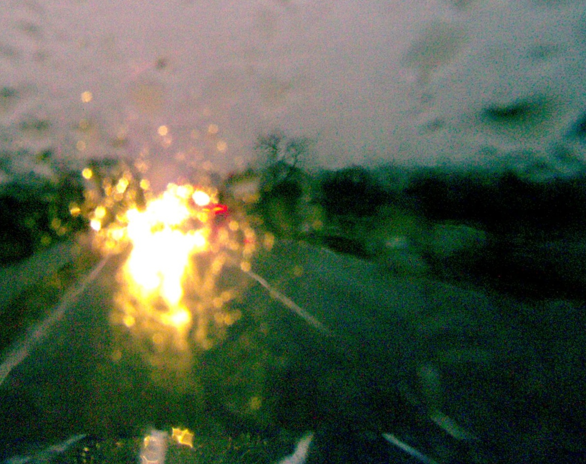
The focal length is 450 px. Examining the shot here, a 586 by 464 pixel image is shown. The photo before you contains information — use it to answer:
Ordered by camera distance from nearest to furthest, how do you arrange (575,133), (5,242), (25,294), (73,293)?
(73,293), (25,294), (5,242), (575,133)

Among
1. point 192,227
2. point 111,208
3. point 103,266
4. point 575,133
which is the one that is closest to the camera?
point 103,266

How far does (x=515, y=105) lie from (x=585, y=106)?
53.7 m

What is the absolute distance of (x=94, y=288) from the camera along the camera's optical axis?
826 centimetres

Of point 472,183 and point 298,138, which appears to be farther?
point 472,183

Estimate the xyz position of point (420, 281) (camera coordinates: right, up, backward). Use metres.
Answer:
(2.55, -1.08, -11.36)

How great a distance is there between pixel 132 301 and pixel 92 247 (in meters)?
11.9

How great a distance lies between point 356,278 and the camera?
10730 millimetres

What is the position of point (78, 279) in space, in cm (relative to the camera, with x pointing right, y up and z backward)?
(-513, -118, -983)

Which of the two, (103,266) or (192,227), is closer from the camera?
(103,266)

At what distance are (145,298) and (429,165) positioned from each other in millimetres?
74819

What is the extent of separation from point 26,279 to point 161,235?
43.0 feet

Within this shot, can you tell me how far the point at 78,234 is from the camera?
966 inches

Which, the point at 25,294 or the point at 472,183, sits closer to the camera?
the point at 25,294

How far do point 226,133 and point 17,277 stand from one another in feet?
35.1

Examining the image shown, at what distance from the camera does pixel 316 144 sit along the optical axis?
57187 millimetres

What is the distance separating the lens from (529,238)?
13.8 meters

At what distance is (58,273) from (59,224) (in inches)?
591

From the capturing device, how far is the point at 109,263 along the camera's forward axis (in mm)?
11720

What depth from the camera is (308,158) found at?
194 feet

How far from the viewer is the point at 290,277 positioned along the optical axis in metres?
10.4

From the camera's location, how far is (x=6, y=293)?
817 cm

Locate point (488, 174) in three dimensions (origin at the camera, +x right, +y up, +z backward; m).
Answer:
(22.14, 7.18, -64.34)
